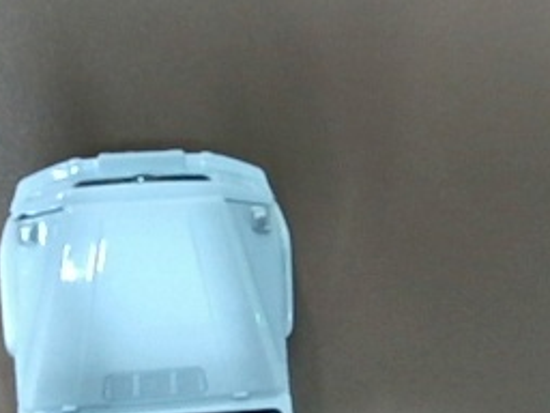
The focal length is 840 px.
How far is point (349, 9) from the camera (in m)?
0.161
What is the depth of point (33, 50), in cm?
15.5
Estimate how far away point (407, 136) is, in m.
0.166
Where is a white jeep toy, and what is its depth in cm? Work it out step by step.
Location: (145, 261)
Edges: (7, 345), (291, 317)
Size in the image = sqrt((291 - 7)^2 + (345 - 317)^2) = 285 px
Physical size ≈ 4.8 cm
Depth = focal length * physical size / size in the image = 840 * 4.8 / 285 = 14.1 cm
